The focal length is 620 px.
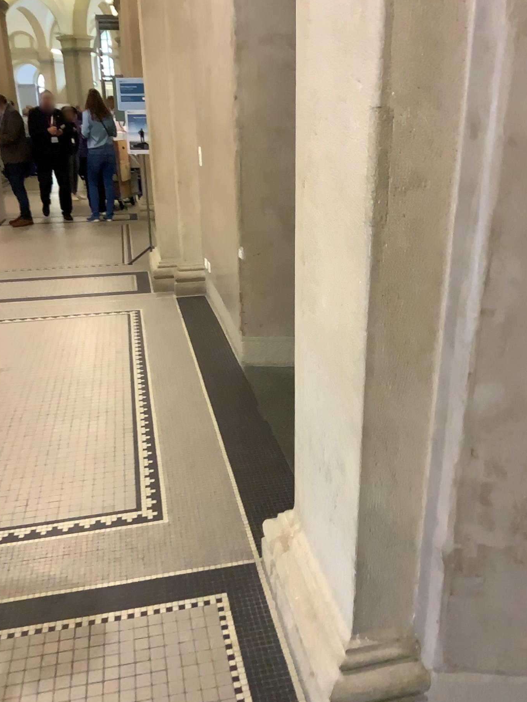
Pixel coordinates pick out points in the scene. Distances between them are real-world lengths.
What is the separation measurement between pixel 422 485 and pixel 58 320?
3.98 metres

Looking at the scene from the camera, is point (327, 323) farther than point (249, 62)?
No

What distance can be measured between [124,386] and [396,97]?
9.09 feet

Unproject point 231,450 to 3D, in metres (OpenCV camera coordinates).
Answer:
(-0.15, 0.47, 2.89)

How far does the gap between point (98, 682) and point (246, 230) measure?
2534 mm

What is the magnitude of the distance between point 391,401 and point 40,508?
1749 mm

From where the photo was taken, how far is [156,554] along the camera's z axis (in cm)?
223

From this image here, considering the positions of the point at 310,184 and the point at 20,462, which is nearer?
the point at 310,184

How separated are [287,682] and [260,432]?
4.75ft

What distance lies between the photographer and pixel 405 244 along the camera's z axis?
1202mm

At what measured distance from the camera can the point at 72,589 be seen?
2.06 meters

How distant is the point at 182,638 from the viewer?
73.5 inches

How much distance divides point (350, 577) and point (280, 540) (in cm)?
50

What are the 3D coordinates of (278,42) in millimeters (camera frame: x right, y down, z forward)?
(76, -1612, 3235)

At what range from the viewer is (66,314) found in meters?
4.95

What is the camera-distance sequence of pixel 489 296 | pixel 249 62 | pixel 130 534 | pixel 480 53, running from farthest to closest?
1. pixel 249 62
2. pixel 130 534
3. pixel 489 296
4. pixel 480 53

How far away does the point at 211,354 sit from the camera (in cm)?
402

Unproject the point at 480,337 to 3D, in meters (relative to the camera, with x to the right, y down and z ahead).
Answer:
(0.42, -0.03, 1.20)

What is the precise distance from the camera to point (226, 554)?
7.30 ft

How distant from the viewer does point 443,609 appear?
1444mm

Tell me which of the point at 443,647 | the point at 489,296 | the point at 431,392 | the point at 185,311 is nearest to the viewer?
the point at 489,296

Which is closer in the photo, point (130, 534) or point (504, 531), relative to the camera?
point (504, 531)

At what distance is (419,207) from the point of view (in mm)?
1183
